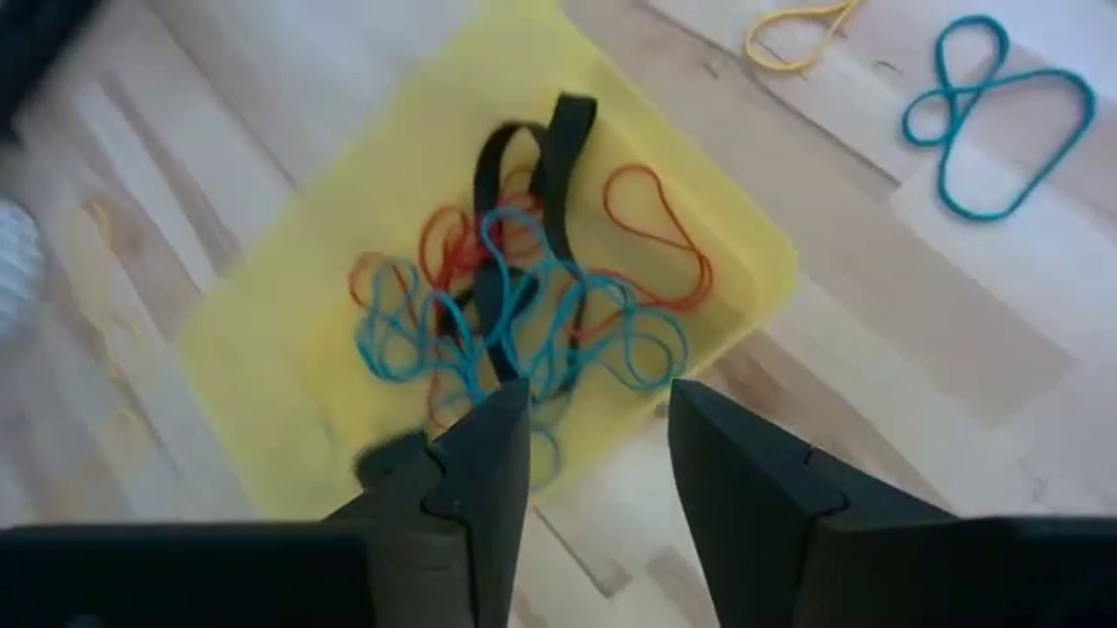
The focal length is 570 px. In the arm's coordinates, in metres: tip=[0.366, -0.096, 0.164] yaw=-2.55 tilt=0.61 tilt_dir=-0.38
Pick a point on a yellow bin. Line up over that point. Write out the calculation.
Yellow bin: at (301, 409)
Spot straight below the gripper: (711, 397)
Gap right in the image ≈ -0.237 m
Gap up in the image ≈ -0.009 m
Image right, in the arm's axes = (cos(yaw), sin(yaw)) = (cos(-2.55), sin(-2.55)) = (-0.830, -0.558)
Image up, in the arm's axes = (-sin(yaw), cos(yaw)) = (0.558, -0.830)
Move = gap right × image right + gap up × image up = -0.237 × (-0.830, -0.558) + (-0.009) × (0.558, -0.830) = (0.192, 0.140) m
Target = tip + move = (0.366, -0.096) + (0.192, 0.140) = (0.558, 0.044) m
Length of the move = √(0.192² + 0.140²) = 0.238 m
Already lined up (within 0.02 m)? 0.238 ≥ 0.02, so no
